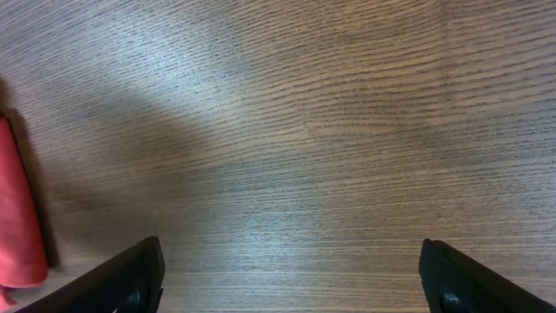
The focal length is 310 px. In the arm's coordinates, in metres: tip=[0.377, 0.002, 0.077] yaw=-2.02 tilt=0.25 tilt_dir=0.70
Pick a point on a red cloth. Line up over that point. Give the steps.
Red cloth: at (19, 261)
Going straight down, the gripper lands at: (334, 151)
Error right in the image ≈ -0.255 m
Error up in the image ≈ -0.114 m
Image right, in the arm's axes = (cos(yaw), sin(yaw)) = (cos(-2.02), sin(-2.02)) = (-0.434, -0.901)
Image up, in the arm's axes = (-sin(yaw), cos(yaw)) = (0.901, -0.434)
Move = error right · image right + error up · image up = -0.255 · (-0.434, -0.901) + (-0.114) · (0.901, -0.434) = (0.008, 0.279) m
New position = tip + move = (0.377, 0.002) + (0.008, 0.279) = (0.385, 0.281) m
Length of the move = √(0.008² + 0.279²) = 0.279 m
Lined up before moving (within 0.02 m)? 0.279 ≥ 0.02, so no
